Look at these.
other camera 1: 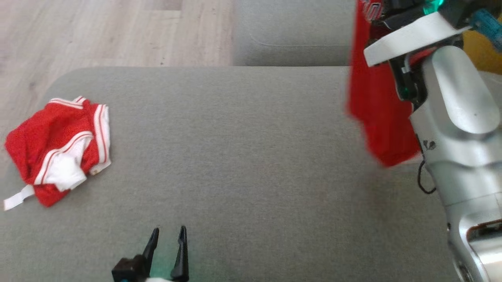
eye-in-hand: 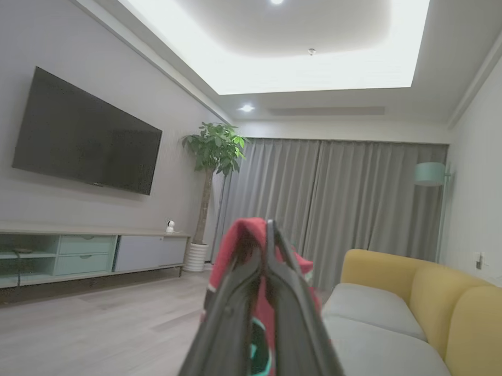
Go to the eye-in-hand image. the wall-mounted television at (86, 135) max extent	1.20 m
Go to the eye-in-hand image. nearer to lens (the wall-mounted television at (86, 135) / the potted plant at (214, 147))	The wall-mounted television
